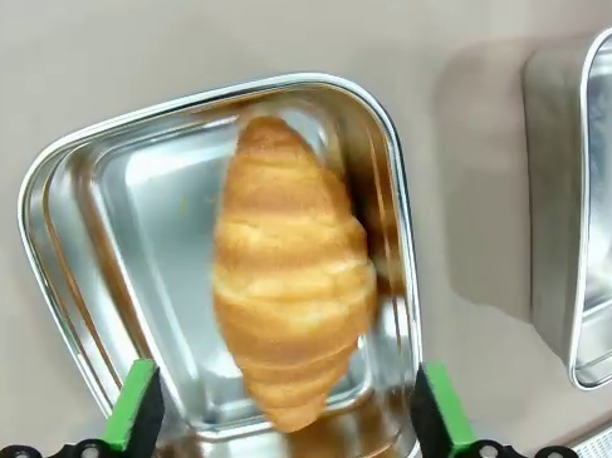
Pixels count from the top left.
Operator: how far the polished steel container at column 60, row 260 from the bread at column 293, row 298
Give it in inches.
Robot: roughly 3.4 inches
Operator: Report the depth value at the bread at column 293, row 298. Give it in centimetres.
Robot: roughly 16.3 centimetres
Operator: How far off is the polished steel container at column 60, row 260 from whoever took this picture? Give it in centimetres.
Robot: roughly 14.6 centimetres
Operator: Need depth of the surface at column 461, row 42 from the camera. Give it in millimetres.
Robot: roughly 189 millimetres
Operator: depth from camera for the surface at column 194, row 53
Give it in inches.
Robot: roughly 6.8 inches
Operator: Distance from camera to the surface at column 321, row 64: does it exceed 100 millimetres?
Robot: yes
